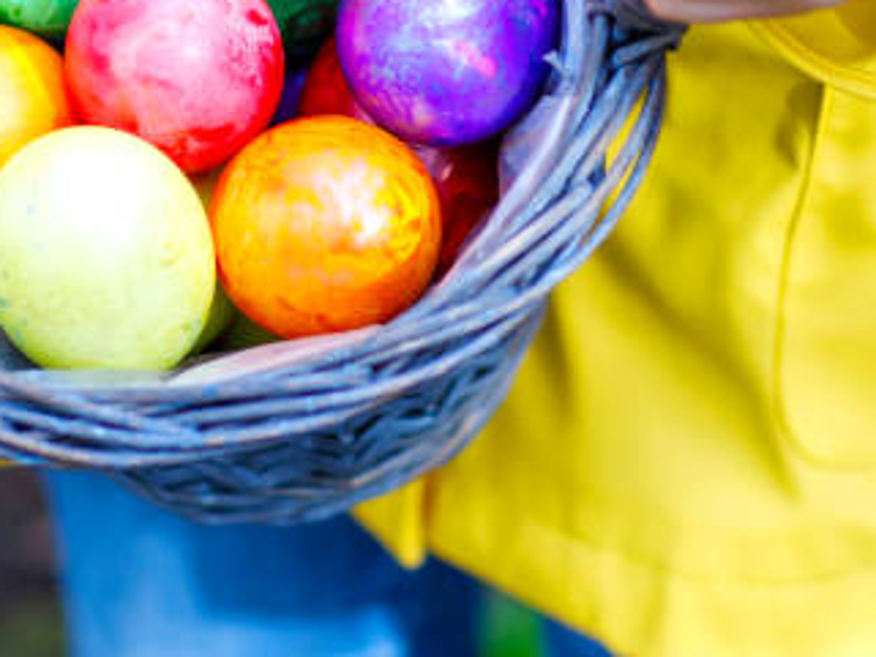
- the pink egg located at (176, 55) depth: 0.504 m
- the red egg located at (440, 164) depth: 0.522 m
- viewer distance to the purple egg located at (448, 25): 0.495 m
